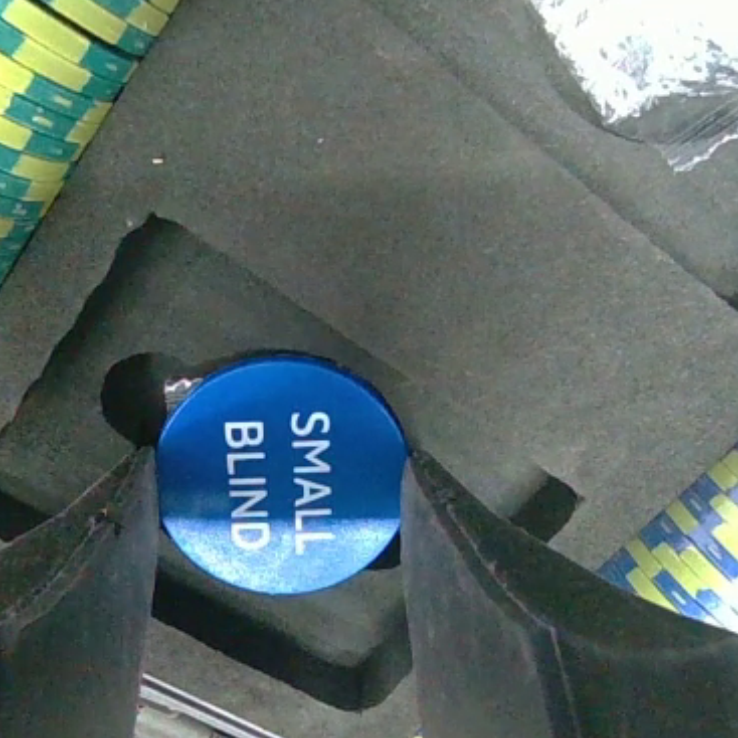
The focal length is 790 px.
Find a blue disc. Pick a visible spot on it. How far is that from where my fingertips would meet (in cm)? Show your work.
Where the fingertips would meet: pixel (280, 470), depth ~ 14.9 cm
Blue disc: pixel (284, 453), depth ~ 13.8 cm
Forward = object depth - fingertip depth = 13.8 - 14.9 = -1.1 cm
Right of the fingertips ~ 0.1 cm
Down from the fingertips ~ -0.4 cm
Total distance = sqrt(forward**2 + right**2 + down**2) = sqrt((-1.1)**2 + 0.1**2 + (-0.4)**2) = 1.2 cm
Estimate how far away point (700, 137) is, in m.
0.123
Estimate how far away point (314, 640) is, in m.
0.166
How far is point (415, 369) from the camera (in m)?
0.126
